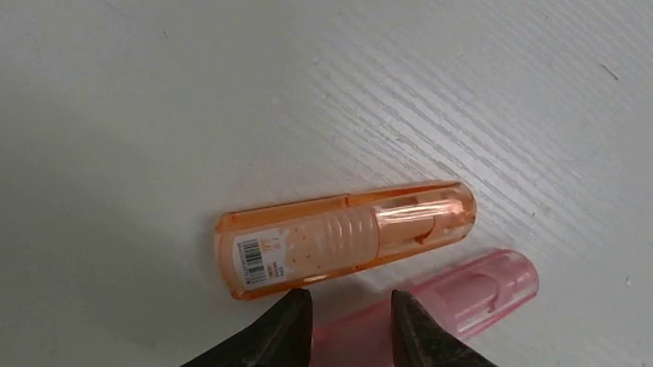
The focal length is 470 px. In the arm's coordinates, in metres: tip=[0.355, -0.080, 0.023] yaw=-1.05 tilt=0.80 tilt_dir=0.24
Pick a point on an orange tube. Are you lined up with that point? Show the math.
Orange tube: at (342, 238)
Where the gripper would land if lowered straight down: (342, 291)
Error right in the image ≈ -0.002 m
Error up in the image ≈ 0.020 m
Image right, in the arm's axes = (cos(yaw), sin(yaw)) = (cos(-1.05), sin(-1.05)) = (0.498, -0.867)
Image up, in the arm's axes = (-sin(yaw), cos(yaw)) = (0.867, 0.498)
Move = error right * image right + error up * image up = -0.002 * (0.498, -0.867) + 0.020 * (0.867, 0.498) = (0.016, 0.012) m
New position = tip + move = (0.355, -0.080) + (0.016, 0.012) = (0.371, -0.068) m
Length of the move = sqrt(0.016^2 + 0.012^2) = 0.02000 m
Lined up (within 0.02 m)? 0.02000 >= 0.02, so no
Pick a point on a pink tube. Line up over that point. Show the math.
Pink tube: at (486, 289)
Where the gripper would land if lowered straight down: (342, 291)
Error right in the image ≈ 0.048 m
Error up in the image ≈ 0.000 m
Image right, in the arm's axes = (cos(yaw), sin(yaw)) = (cos(-1.05), sin(-1.05)) = (0.498, -0.867)
Image up, in the arm's axes = (-sin(yaw), cos(yaw)) = (0.867, 0.498)
Move = error right * image right + error up * image up = 0.048 * (0.498, -0.867) + 0.000 * (0.867, 0.498) = (0.024, -0.042) m
New position = tip + move = (0.355, -0.080) + (0.024, -0.042) = (0.379, -0.122) m
Length of the move = sqrt(0.024^2 + (-0.042)^2) = 0.048 m
Lined up before moving (within 0.02 m)? 0.048 >= 0.02, so no
